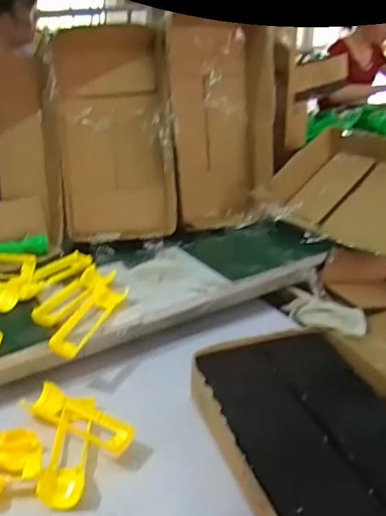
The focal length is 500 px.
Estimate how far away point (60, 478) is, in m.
0.603
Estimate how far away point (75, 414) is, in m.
0.648
